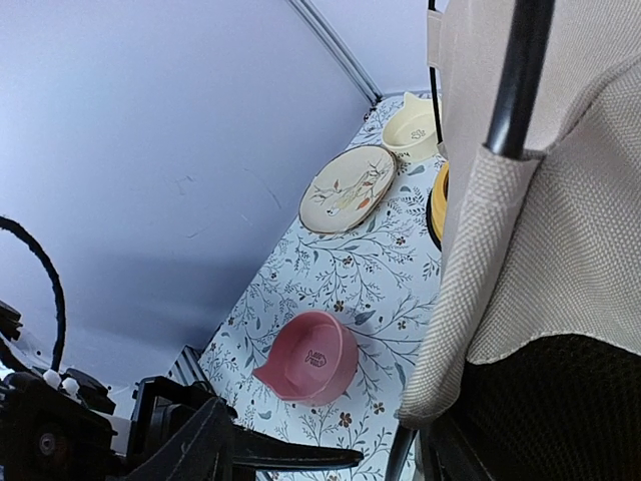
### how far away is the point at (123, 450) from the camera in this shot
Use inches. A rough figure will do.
5 inches.

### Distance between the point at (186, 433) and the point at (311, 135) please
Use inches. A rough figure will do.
29 inches.

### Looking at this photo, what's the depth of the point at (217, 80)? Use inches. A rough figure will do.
23 inches.

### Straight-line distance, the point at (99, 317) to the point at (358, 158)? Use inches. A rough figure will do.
23 inches.

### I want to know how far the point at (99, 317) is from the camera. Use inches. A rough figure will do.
22 inches.

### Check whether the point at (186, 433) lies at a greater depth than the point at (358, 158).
No.

